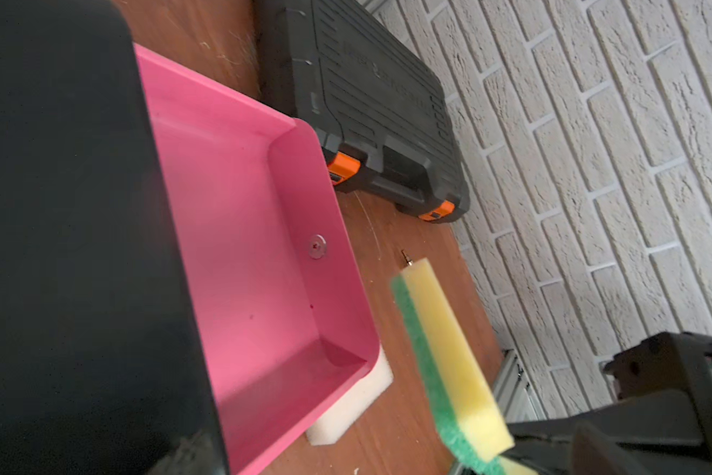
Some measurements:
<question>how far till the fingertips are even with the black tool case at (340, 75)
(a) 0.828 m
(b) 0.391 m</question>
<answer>b</answer>
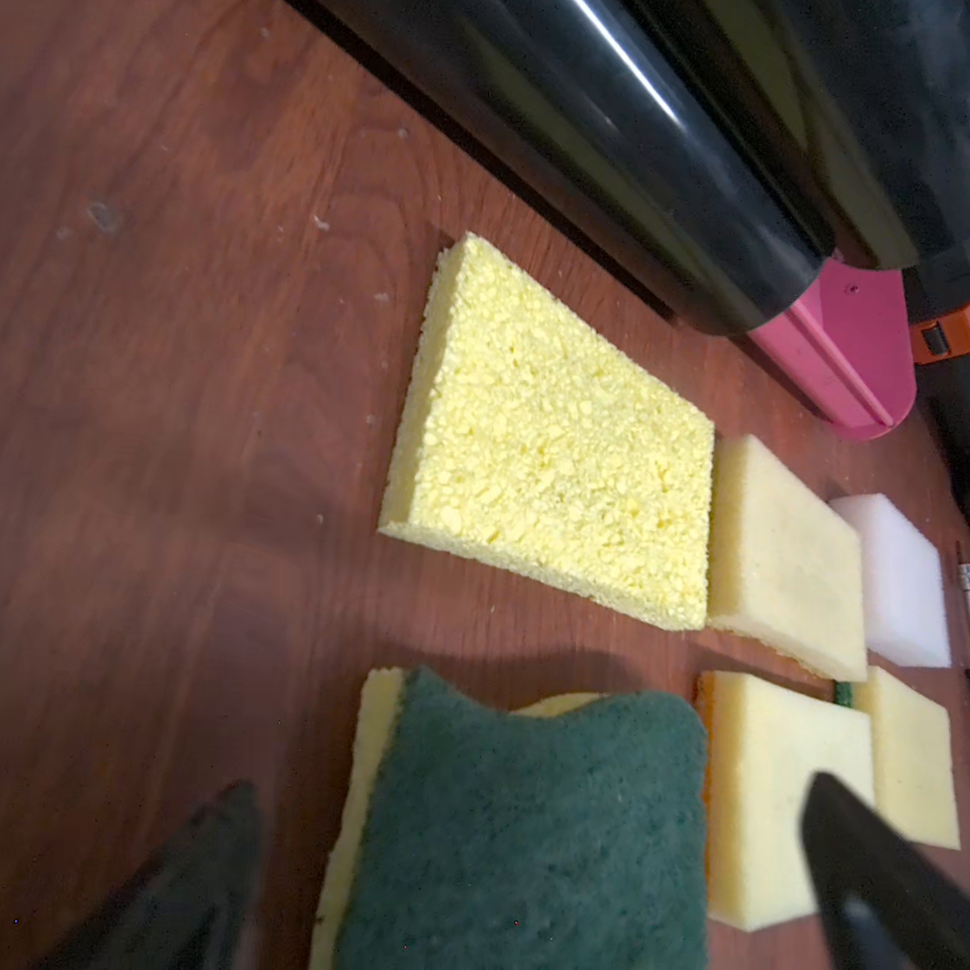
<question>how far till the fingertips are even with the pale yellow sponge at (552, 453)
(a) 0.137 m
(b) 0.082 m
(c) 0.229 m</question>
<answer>b</answer>
